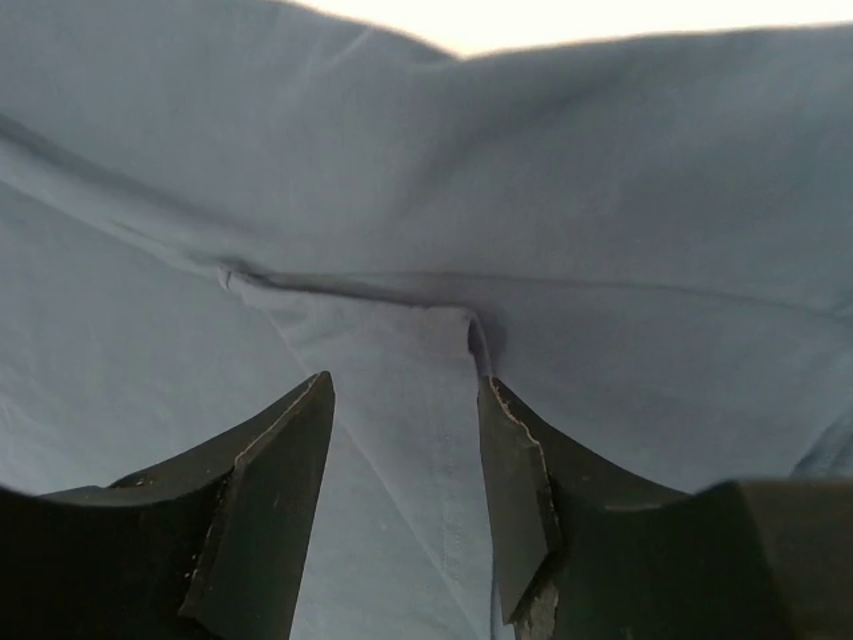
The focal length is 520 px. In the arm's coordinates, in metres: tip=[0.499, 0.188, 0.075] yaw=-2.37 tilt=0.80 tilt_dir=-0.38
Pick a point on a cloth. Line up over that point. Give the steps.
Cloth: at (259, 194)
Where the gripper would land: (463, 351)
Offset right in the image ≈ -0.089 m
Offset up in the image ≈ 0.059 m
Image right, in the arm's axes = (cos(yaw), sin(yaw)) = (cos(-2.37), sin(-2.37)) = (-0.717, -0.697)
Image up, in the arm's axes = (-sin(yaw), cos(yaw)) = (0.697, -0.717)
Move = offset right * image right + offset up * image up = -0.089 * (-0.717, -0.697) + 0.059 * (0.697, -0.717) = (0.105, 0.020) m
Goal = tip + move = (0.499, 0.188) + (0.105, 0.020) = (0.604, 0.208) m
Length of the move = sqrt(0.105^2 + 0.020^2) = 0.107 m
Lined up already (within 0.02 m)? 0.107 >= 0.02, so no
